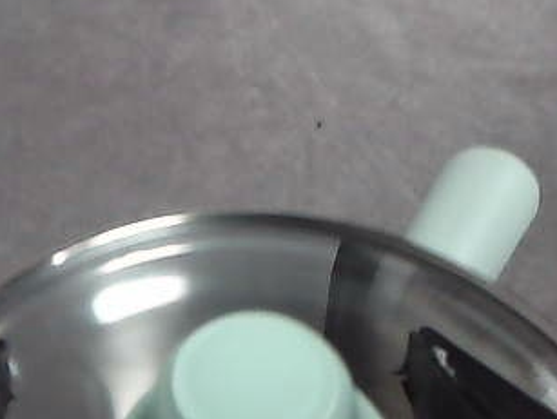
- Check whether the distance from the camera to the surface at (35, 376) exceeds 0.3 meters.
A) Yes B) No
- B) No
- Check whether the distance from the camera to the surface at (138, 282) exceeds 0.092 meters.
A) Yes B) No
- A) Yes
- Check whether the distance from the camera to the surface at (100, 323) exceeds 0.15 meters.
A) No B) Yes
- B) Yes
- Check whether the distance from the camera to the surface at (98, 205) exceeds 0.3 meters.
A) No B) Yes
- B) Yes
